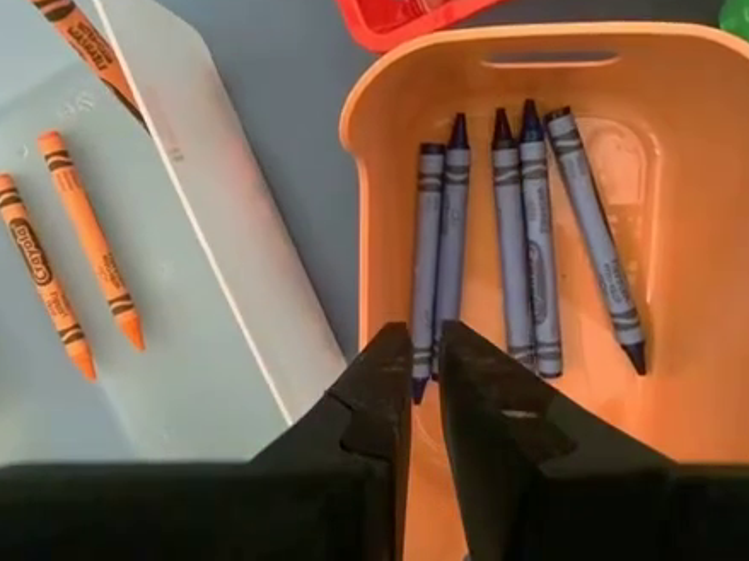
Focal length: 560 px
To line up with the gripper, the orange wax crayon near x=0, y=185 should be shifted sideways, as seen in the image, to the right.
The side of the image the orange wax crayon near x=0, y=185 must move toward to reach the orange tray near x=679, y=99 is the right.
Horizontal centring requires the blue crayon near x=562, y=128 to move toward the left.
Camera depth of the orange wax crayon near x=0, y=185 relative to the orange tray near x=679, y=99: farther.
Gripper direction (vertical, image) to get away from the blue crayon near x=562, y=128: down.
The vertical direction in the picture that takes the orange tray near x=679, y=99 to the orange wax crayon near x=0, y=185 is down.
